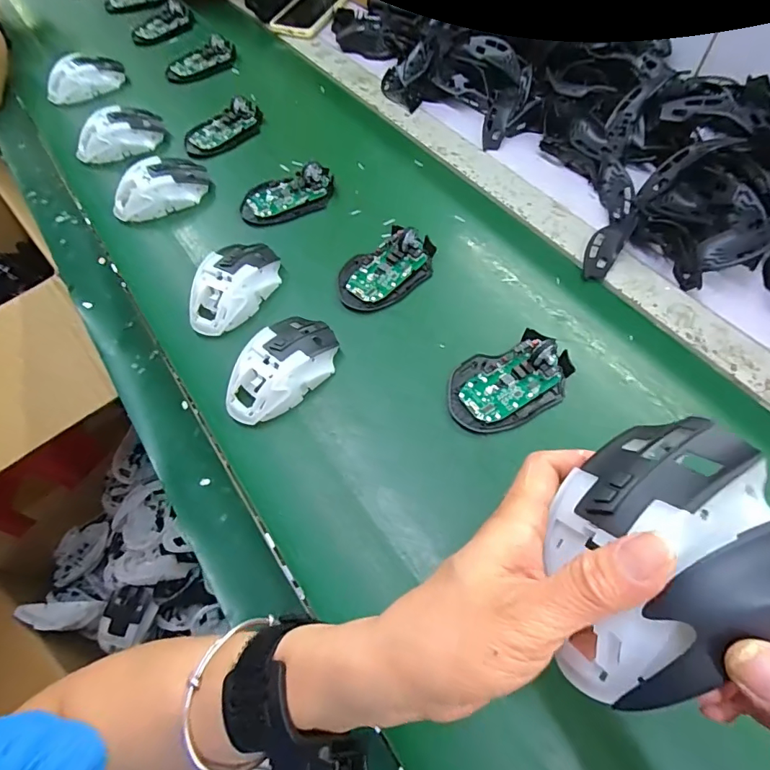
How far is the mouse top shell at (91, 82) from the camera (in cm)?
68.5
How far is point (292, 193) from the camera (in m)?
0.530
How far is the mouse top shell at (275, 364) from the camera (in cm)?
41.3
